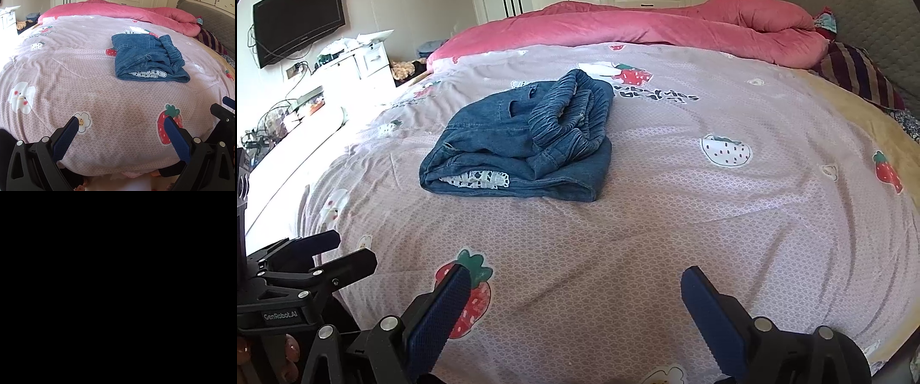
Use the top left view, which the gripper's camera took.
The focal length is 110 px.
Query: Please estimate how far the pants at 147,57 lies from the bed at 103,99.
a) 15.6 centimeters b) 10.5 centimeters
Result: b
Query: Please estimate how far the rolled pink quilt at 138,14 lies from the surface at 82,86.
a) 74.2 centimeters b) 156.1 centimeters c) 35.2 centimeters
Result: a
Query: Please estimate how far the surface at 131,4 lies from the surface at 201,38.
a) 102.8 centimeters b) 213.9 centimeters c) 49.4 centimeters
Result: b
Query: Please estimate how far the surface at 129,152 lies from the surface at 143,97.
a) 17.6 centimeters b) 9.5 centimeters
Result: b
